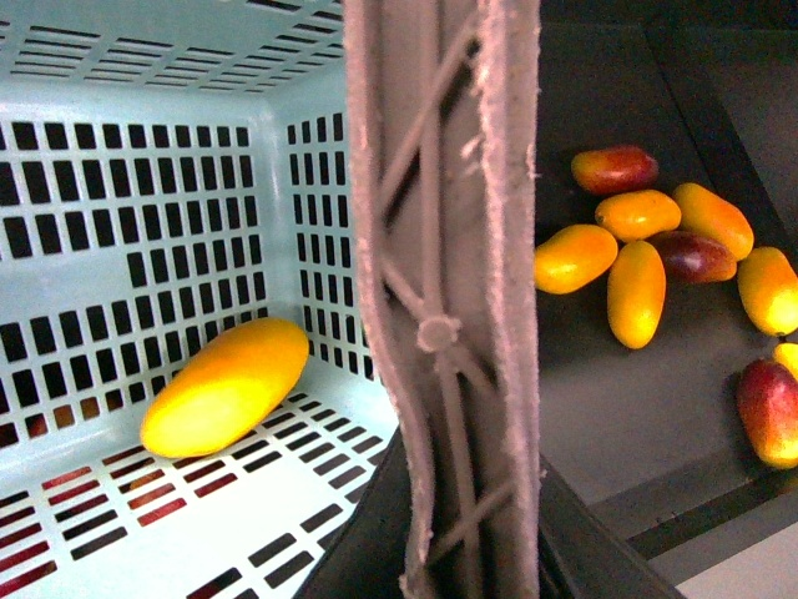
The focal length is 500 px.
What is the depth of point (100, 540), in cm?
23.8
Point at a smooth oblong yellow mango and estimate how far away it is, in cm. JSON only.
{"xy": [240, 377], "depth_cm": 28.8}
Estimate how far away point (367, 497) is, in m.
0.07
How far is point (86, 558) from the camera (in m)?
0.23
